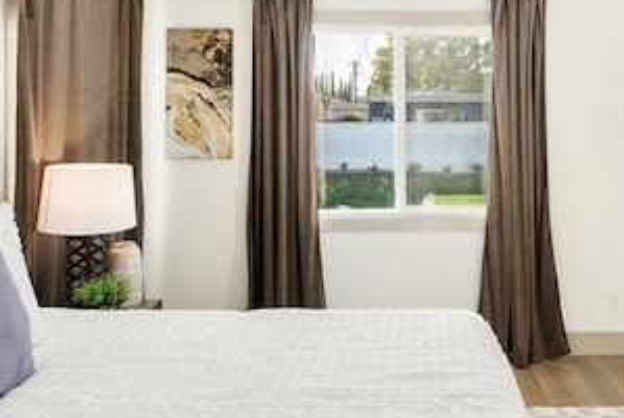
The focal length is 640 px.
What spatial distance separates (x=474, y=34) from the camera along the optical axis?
3721mm

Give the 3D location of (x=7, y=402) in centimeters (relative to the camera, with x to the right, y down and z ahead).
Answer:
(-73, 46, 169)

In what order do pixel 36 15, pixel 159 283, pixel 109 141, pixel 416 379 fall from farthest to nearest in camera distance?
pixel 159 283, pixel 109 141, pixel 36 15, pixel 416 379

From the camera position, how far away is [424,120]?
388 centimetres

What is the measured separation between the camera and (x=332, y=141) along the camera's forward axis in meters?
3.94

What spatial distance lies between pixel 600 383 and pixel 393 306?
123 centimetres

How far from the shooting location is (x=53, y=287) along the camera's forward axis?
289 cm

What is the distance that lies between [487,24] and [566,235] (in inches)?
52.9

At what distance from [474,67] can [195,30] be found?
5.53 feet

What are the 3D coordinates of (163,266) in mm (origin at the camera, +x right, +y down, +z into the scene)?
(-864, 332, 4008)

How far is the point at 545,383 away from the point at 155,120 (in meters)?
2.64

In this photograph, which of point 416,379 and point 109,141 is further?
point 109,141

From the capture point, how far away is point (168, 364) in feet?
6.35

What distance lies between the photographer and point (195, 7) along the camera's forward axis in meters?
3.83

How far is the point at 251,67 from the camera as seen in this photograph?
12.5 feet

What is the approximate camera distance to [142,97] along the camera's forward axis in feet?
12.1

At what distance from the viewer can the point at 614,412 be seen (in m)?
2.98

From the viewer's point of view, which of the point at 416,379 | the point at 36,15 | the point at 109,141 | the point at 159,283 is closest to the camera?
the point at 416,379

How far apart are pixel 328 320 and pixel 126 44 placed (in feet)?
6.49

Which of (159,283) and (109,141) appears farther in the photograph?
(159,283)

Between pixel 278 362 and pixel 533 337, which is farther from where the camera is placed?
pixel 533 337

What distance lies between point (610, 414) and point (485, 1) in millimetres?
2338

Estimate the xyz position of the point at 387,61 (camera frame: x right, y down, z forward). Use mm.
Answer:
(472, -907, 3856)
